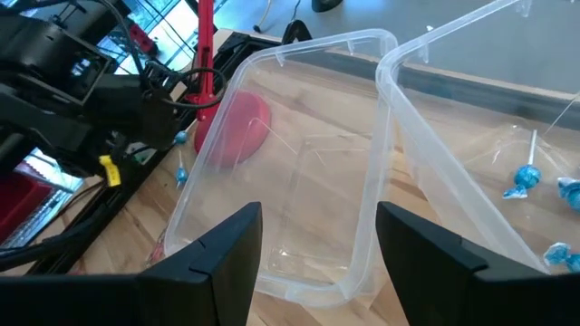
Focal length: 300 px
As seen in the frame, on which horizontal side of the fingertips is the white stick at [535, 132]?
Answer: right
Seen in this image, does the gripper lie right or left of the blue lollipop at [528, 175]?
Answer: left
